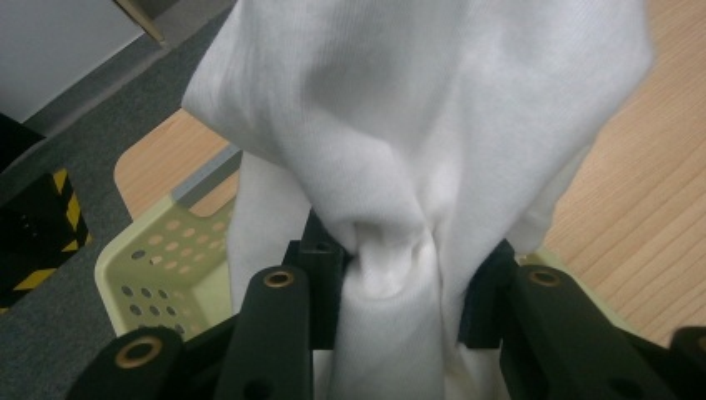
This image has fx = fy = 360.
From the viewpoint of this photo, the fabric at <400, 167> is 8.2 cm away.
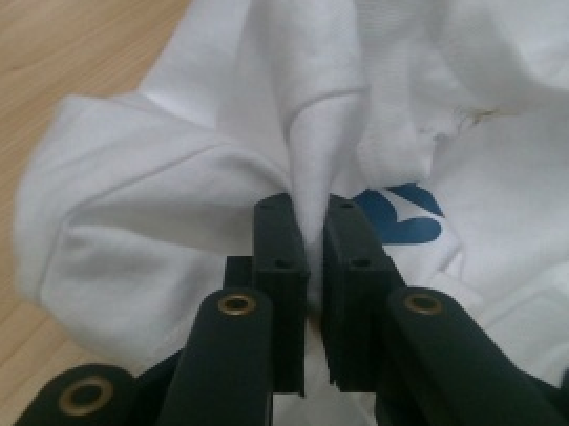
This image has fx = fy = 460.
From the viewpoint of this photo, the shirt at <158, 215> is 10.6 cm away.
